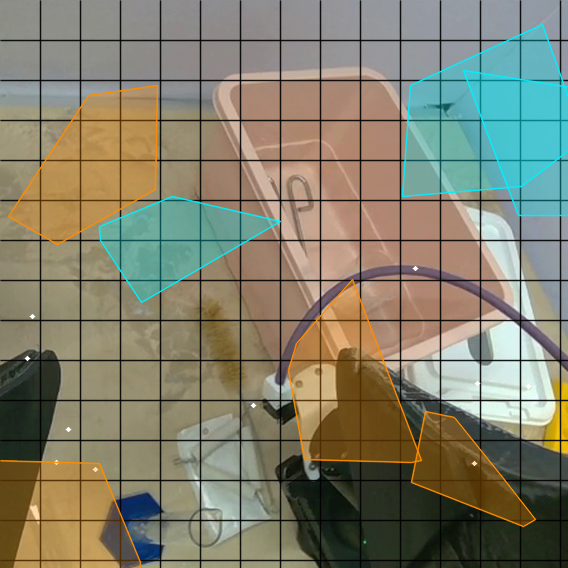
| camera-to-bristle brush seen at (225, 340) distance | 537 mm |
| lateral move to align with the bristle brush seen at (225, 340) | Right by 11 mm |
